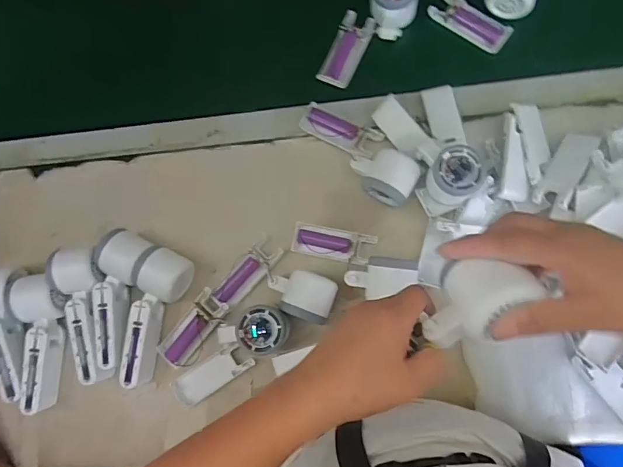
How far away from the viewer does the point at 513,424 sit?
0.503 metres

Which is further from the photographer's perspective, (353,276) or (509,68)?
(509,68)

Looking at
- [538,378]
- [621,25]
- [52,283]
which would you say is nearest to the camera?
[538,378]

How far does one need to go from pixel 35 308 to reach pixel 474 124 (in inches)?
23.45

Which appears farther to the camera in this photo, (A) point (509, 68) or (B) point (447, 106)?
(A) point (509, 68)

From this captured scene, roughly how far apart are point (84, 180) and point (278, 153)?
0.264 meters

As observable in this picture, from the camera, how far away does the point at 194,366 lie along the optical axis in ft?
1.803

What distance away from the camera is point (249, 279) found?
1.819ft

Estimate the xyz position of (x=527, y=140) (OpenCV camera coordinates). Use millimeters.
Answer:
(258, -111, 512)

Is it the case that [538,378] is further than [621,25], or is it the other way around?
[621,25]

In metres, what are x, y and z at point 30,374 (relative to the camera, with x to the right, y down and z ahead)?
(-0.338, 0.171, 0.547)

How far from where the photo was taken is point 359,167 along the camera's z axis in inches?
21.21

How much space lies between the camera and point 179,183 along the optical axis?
1.943ft

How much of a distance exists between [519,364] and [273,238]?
34.0 cm

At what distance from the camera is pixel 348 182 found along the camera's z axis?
573mm

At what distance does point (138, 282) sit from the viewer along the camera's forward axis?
1.758 feet

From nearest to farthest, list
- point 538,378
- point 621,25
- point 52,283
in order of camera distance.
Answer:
point 538,378 → point 52,283 → point 621,25

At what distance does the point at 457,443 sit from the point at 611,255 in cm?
19.3

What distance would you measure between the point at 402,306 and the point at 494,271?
0.208 ft

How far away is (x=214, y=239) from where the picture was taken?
0.583 m

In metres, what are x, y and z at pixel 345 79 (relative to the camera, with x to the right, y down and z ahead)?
(0.047, -0.205, 0.587)

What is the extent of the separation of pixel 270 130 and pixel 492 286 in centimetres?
39.8

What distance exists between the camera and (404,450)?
35.1 cm
